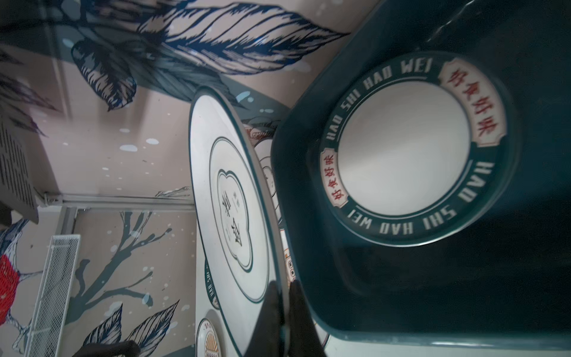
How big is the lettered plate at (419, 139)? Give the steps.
Actual size ≈ 17.1 cm
Edge pixels: (378, 65), (456, 231)
Size in pixels = √((456 - 378)² + (231 - 65)²) = 183 px
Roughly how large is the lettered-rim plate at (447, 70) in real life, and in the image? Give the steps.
Actual size ≈ 17.4 cm
Edge pixels: (349, 89), (485, 211)
Size in pixels = √((485 - 349)² + (211 - 89)²) = 183 px
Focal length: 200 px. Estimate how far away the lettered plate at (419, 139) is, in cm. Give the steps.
Depth = focal length × actual size / size in pixels = 200 × 17.1 / 183 = 18.7 cm
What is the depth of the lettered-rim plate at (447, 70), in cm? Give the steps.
Depth = focal length × actual size / size in pixels = 200 × 17.4 / 183 = 19.0 cm
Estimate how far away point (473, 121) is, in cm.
15.9
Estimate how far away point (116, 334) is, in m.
0.596
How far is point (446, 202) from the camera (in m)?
0.166
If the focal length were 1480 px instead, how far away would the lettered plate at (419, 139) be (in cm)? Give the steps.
Depth = focal length × actual size / size in pixels = 1480 × 17.1 / 183 = 138.3 cm
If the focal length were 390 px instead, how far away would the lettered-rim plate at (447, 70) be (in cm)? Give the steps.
Depth = focal length × actual size / size in pixels = 390 × 17.4 / 183 = 37.1 cm
